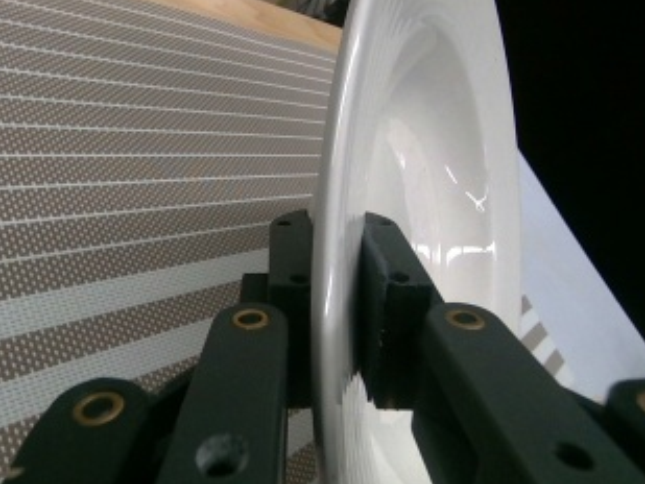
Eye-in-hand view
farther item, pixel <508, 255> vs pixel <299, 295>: pixel <508, 255>
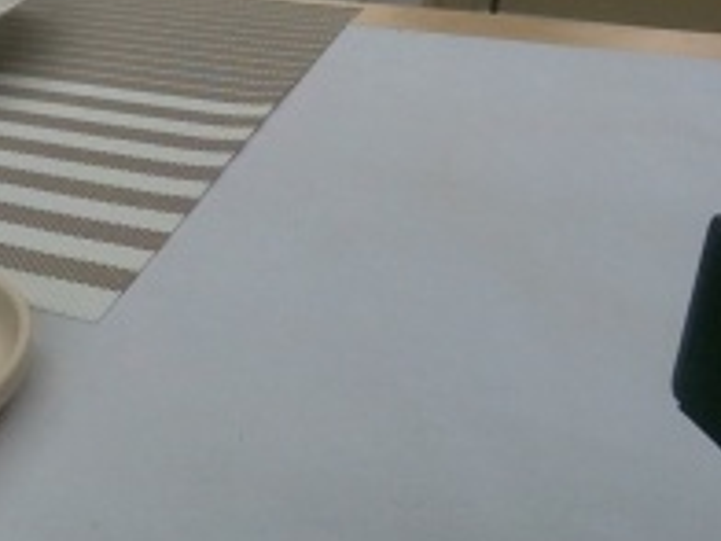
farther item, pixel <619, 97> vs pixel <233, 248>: pixel <619, 97>
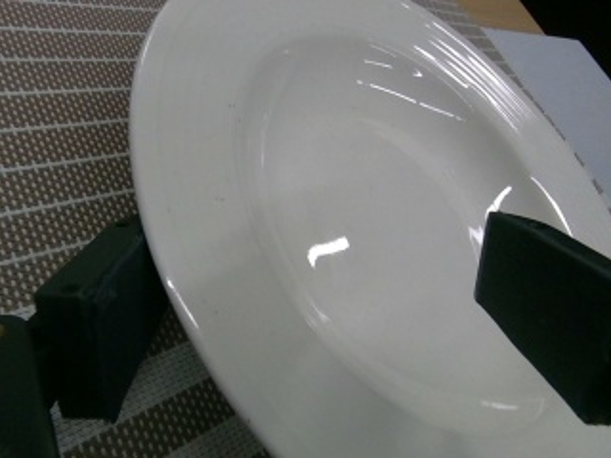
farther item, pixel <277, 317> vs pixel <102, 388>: pixel <277, 317>
